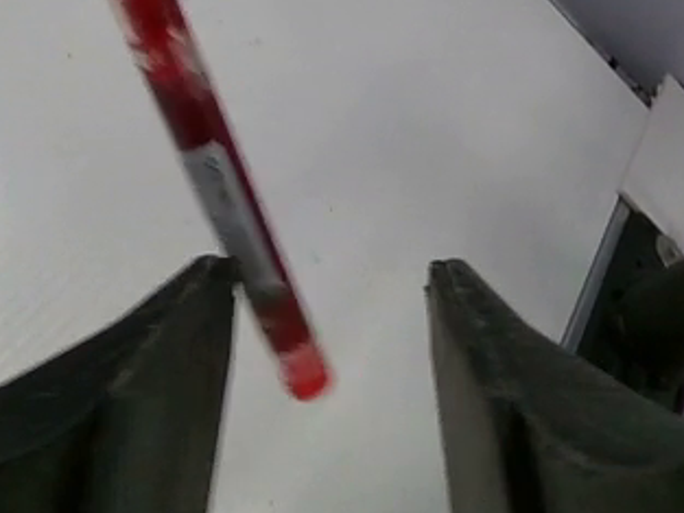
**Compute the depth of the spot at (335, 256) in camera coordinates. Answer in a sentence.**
The range from the camera to the spot at (335, 256) is 41.6 centimetres.

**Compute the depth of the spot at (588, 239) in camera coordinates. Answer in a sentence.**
The range from the camera to the spot at (588, 239) is 54.8 centimetres.

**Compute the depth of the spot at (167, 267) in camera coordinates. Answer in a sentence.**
The range from the camera to the spot at (167, 267) is 35.9 centimetres.

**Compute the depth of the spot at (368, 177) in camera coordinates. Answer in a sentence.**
The range from the camera to the spot at (368, 177) is 45.2 centimetres.

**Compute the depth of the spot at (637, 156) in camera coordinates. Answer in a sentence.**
The range from the camera to the spot at (637, 156) is 62.6 centimetres.

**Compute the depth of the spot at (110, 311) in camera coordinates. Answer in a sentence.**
The range from the camera to the spot at (110, 311) is 33.7 centimetres.

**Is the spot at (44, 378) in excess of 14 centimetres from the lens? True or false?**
false

